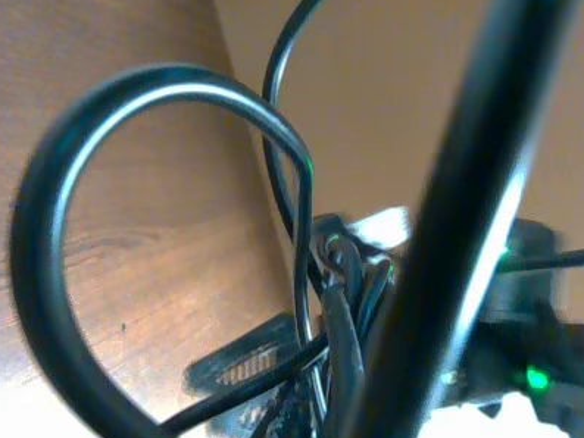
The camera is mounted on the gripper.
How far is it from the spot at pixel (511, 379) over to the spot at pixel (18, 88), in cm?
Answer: 45.1cm.
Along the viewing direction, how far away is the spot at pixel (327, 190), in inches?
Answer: 34.3in.
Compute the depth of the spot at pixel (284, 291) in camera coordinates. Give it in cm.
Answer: 88.5cm.
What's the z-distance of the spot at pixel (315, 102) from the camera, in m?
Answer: 0.857m.
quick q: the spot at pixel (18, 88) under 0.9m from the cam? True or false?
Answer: True.
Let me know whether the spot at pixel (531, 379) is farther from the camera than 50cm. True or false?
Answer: False.
